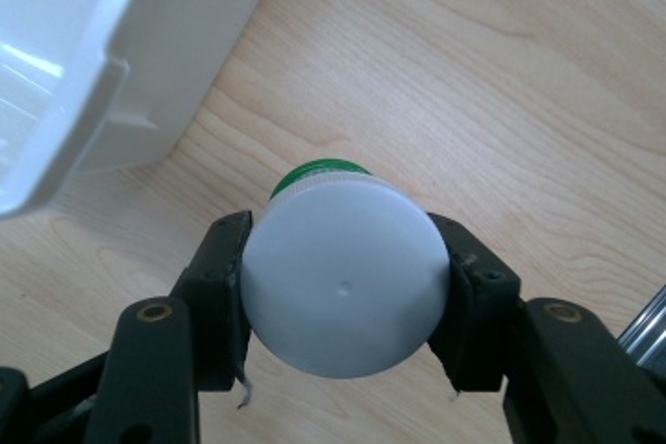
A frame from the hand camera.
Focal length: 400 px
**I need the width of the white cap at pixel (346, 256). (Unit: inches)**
Somewhere near 1.6in.

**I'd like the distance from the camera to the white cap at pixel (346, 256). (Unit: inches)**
It's roughly 3.1in from the lens.

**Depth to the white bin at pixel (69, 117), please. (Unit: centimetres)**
I'd say 8.7cm.

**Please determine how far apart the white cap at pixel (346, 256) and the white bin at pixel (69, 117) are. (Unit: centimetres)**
Just about 6.7cm.

